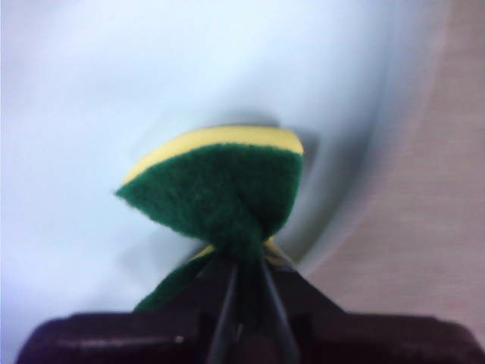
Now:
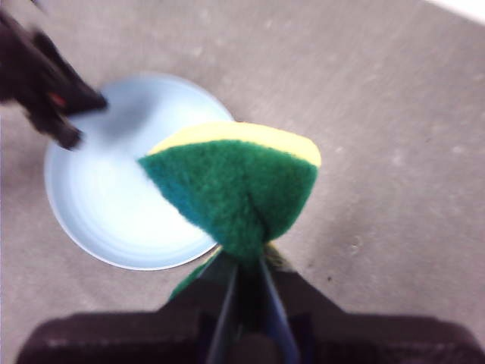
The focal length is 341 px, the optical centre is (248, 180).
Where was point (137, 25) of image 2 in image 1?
out of view
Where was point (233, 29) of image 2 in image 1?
out of view
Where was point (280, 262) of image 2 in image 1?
on the gripper
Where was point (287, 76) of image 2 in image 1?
out of view
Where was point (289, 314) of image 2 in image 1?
on the gripper
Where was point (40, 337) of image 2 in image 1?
on the gripper
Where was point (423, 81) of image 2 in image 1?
out of view
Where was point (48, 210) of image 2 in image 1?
out of view
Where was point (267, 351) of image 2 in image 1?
on the gripper
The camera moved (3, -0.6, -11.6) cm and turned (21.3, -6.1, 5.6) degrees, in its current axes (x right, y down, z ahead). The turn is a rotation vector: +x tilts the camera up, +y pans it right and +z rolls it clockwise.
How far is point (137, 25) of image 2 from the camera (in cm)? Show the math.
In image 1: out of view, so can't triangulate
Estimated depth ~ 53.2 cm
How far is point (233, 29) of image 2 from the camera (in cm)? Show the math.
In image 1: out of view, so can't triangulate
Estimated depth ~ 54.1 cm
